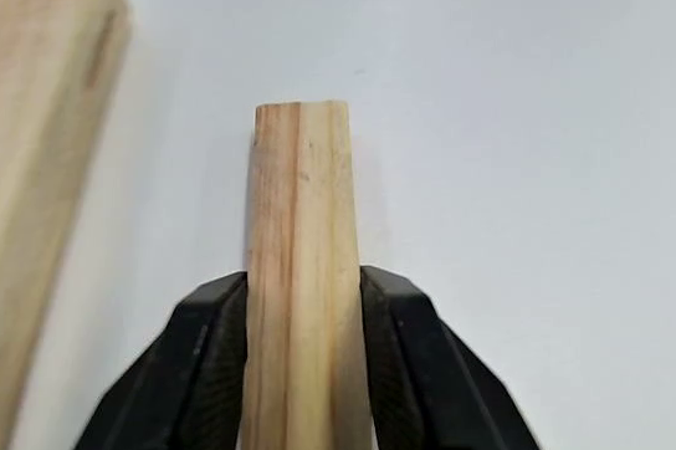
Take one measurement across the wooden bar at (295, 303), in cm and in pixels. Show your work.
Physical size ≈ 2.7 cm
Opposite edges: (249, 303), (359, 303)
Size in pixels = 359 - 249 = 110 px
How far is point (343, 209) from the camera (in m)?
0.100
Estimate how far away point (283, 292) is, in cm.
9.1
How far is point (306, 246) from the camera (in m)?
0.095
